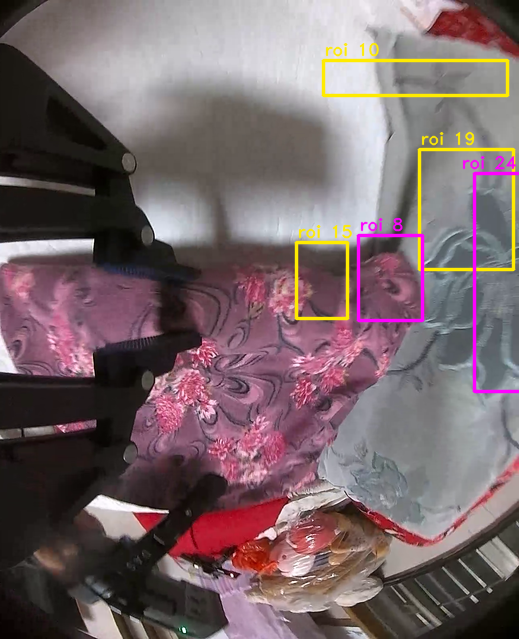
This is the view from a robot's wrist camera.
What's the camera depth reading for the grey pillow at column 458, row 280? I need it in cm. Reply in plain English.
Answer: The z-distance from the camera to the grey pillow at column 458, row 280 is 17 cm.
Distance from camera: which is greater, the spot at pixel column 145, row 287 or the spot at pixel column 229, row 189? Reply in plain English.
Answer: Of the spot at pixel column 145, row 287 and the spot at pixel column 229, row 189, the one with the larger depth is the spot at pixel column 229, row 189.
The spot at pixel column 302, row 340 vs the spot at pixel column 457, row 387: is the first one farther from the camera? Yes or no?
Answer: No.
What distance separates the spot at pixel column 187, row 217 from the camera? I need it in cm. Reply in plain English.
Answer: The spot at pixel column 187, row 217 sits 18 cm from the camera.
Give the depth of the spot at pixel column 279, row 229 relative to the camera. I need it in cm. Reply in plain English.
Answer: The estimated depth of the spot at pixel column 279, row 229 from the camera is 20 cm.
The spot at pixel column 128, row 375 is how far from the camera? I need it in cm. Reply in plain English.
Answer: The distance between the lens and the spot at pixel column 128, row 375 is 7 cm.
